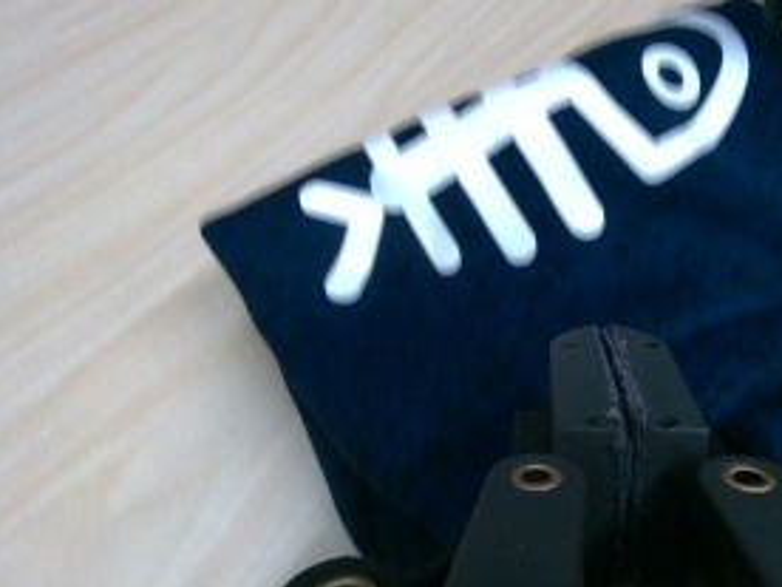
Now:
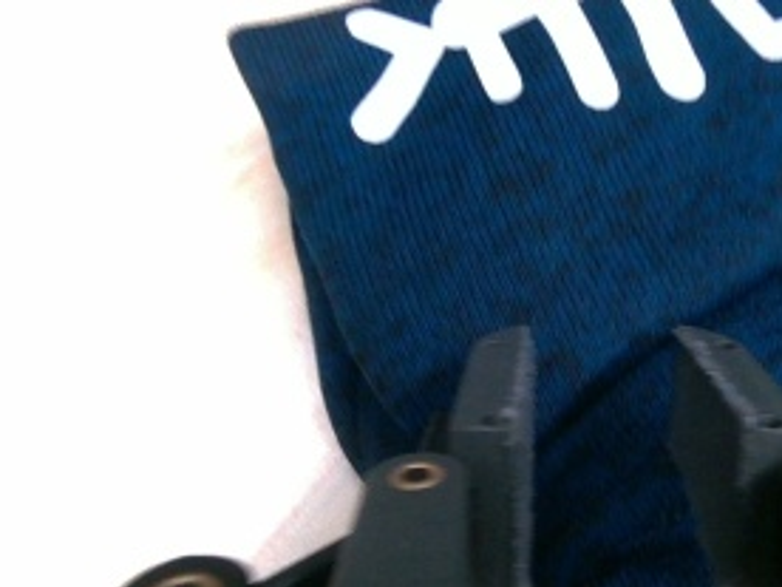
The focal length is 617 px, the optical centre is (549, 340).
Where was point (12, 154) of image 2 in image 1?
out of view
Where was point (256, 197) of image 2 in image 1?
[194, 308]
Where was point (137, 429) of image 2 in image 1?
[89, 530]
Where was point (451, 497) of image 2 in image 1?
on the gripper
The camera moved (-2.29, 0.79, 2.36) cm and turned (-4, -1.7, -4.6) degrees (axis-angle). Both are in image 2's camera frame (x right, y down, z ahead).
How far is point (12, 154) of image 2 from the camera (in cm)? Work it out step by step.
In image 1: out of view, so can't triangulate
Estimated depth ≈ 16.9 cm
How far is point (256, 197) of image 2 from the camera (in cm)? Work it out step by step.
In image 1: (194, 308)
Lens distortion: small
Without the rotation = (194, 308) rotated by (4, 1.7, 4.6) degrees = (221, 238)
Parallax in y = 238 - 197 = 41 px
Pixels from centre = 238 - 340 = -102 px
Depth = (focal length × move down - pixels from centre × move ahead) / parallax = (617 × 0.79 - (-102) × 2.36) / 41 = (487.43 - (-240.72)) / 41 = 728.15 / 41 = 17.8 cm
